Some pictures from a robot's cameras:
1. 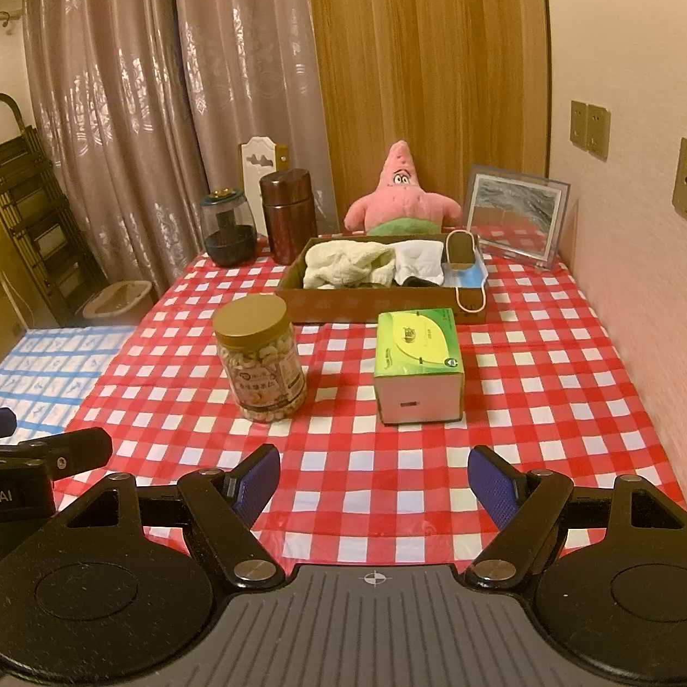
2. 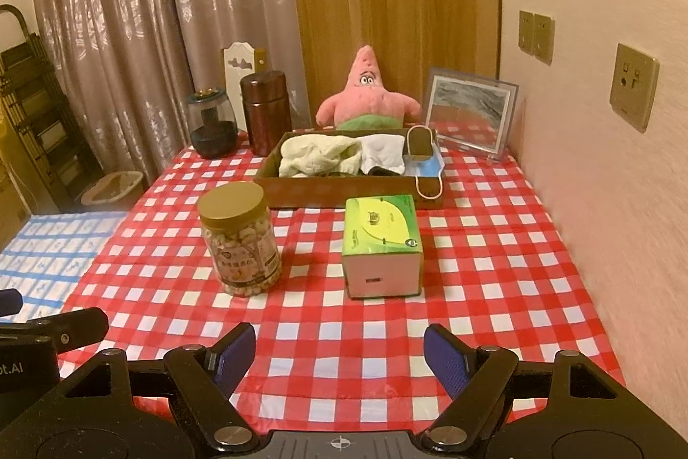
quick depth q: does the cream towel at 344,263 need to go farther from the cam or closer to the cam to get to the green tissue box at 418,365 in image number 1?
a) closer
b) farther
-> a
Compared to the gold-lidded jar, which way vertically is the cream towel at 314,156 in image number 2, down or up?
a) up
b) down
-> a
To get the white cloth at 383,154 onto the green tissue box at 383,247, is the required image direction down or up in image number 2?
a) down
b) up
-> a
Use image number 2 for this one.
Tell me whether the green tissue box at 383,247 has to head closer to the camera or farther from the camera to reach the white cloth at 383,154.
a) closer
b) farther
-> b
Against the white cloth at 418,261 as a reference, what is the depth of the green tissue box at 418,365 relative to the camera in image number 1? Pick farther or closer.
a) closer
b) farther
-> a
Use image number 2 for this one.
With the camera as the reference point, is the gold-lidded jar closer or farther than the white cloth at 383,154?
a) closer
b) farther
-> a
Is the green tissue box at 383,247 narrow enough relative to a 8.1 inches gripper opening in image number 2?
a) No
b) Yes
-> b
